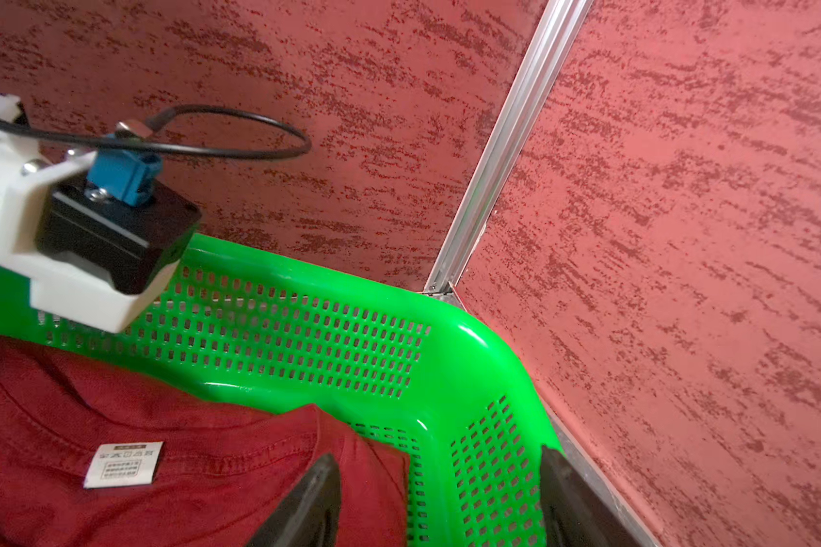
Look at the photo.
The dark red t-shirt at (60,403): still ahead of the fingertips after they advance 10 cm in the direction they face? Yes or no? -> no
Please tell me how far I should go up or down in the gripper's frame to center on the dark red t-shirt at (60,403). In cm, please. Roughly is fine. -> 3 cm down
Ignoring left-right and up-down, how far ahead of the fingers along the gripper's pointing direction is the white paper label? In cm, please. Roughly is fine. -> approximately 5 cm
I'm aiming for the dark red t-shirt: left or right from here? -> left
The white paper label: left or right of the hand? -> left
